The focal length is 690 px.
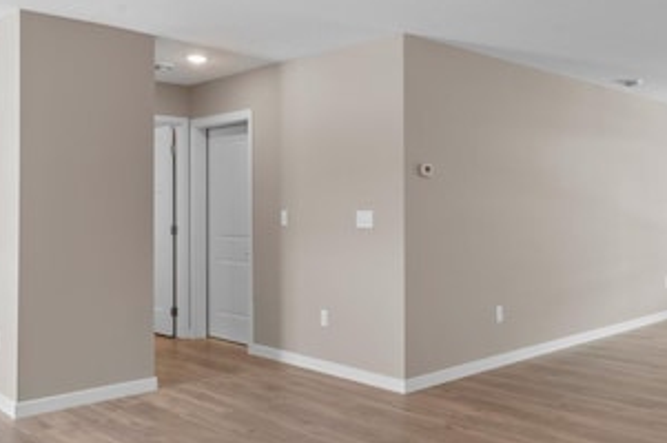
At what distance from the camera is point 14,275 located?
14.5ft

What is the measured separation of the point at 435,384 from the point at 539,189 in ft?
6.63

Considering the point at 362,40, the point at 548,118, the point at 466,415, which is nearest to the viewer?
the point at 466,415

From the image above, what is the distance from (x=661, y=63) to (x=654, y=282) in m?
2.92

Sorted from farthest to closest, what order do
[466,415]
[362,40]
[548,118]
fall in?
[548,118], [362,40], [466,415]

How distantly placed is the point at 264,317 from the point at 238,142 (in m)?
1.67

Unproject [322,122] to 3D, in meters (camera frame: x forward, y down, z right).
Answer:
(5.42, -0.77, -0.07)

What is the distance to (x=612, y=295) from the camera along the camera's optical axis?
681cm

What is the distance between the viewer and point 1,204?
4.63 metres

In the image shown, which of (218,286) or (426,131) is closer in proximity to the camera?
(426,131)

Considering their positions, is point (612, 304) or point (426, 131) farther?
point (612, 304)

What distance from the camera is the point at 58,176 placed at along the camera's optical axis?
4.53 metres

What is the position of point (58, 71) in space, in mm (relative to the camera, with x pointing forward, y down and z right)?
(4524, -951, -1726)

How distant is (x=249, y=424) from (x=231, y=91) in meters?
3.26

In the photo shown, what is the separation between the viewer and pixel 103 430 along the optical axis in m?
4.09

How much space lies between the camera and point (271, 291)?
5.89 m

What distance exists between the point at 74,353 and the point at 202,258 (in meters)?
2.38

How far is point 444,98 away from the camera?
16.5 feet

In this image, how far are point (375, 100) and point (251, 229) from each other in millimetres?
1781

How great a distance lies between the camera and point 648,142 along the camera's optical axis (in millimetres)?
7321

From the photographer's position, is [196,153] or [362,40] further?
[196,153]

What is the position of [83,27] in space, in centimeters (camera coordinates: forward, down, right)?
(461, -126, -161)

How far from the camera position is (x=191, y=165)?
269 inches
